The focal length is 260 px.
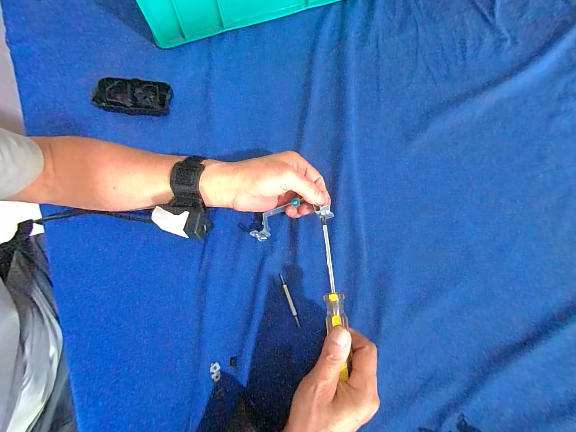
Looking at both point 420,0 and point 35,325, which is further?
point 420,0

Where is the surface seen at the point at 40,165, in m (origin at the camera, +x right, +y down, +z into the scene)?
(-0.276, -0.056, 0.288)

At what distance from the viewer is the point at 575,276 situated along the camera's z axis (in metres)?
0.351

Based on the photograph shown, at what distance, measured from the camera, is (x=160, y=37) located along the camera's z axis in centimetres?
43.3

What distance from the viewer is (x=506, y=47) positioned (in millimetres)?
468

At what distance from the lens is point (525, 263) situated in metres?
0.356

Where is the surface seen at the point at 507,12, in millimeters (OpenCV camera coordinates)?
(418, -388, 494)

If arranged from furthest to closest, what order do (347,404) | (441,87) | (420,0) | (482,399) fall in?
1. (420,0)
2. (441,87)
3. (482,399)
4. (347,404)

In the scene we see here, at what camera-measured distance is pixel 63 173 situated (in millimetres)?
302

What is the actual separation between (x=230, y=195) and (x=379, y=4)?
18.64 inches

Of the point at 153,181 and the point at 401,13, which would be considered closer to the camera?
the point at 153,181

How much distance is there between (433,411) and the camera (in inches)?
12.03

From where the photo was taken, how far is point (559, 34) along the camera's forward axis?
0.472 metres

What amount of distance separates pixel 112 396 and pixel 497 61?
817mm

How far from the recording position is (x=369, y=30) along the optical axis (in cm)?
47.1

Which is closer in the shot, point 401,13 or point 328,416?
point 328,416

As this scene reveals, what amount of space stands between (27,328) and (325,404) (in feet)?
1.350

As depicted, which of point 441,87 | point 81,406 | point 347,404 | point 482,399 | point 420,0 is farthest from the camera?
point 420,0

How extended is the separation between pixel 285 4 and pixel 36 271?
617 millimetres

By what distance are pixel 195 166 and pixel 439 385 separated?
1.294 ft

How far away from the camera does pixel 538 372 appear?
1.031 feet

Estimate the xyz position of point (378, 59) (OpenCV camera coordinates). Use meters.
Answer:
(0.162, -0.280, 0.462)

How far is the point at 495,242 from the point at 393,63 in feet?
1.103
